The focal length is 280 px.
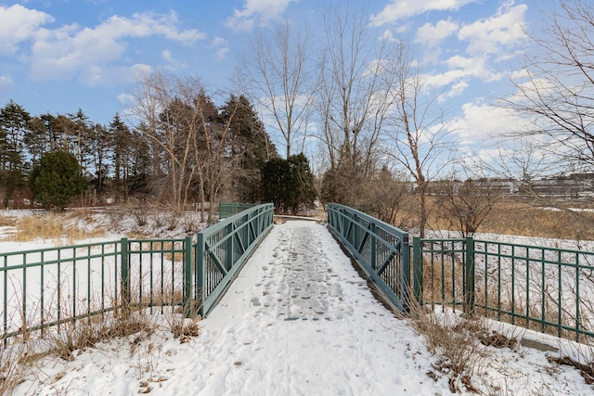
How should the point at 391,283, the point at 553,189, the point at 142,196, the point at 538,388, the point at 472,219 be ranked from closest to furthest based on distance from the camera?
the point at 538,388, the point at 391,283, the point at 553,189, the point at 472,219, the point at 142,196

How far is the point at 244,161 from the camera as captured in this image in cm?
2708

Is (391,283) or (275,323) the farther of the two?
(391,283)

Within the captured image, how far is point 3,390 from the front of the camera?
7.17 ft

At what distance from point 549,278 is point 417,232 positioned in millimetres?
5036

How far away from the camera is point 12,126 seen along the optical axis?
1394 inches

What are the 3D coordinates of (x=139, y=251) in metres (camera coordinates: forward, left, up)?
(3.75, 2.08, -0.71)

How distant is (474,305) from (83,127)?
46.2 meters

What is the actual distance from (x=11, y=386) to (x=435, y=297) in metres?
5.83

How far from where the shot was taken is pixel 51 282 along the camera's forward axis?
7.18 metres

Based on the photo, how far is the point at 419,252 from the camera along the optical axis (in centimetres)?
370

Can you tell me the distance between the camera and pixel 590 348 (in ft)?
8.97

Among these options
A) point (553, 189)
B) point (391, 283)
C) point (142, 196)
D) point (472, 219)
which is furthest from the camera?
point (142, 196)

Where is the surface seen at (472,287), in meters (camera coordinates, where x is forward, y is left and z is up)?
(3.79, -2.35, -1.19)

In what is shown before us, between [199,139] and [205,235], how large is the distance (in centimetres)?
2019

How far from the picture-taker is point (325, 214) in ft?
73.5

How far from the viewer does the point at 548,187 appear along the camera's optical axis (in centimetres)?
691

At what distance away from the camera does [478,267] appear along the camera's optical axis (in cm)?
1146

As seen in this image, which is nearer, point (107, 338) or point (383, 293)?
point (107, 338)

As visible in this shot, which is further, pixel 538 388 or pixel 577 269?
pixel 577 269

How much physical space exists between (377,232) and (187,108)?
1811 cm

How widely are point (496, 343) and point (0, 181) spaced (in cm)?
4226

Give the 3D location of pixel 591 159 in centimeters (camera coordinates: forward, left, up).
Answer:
(598, -620, 82)
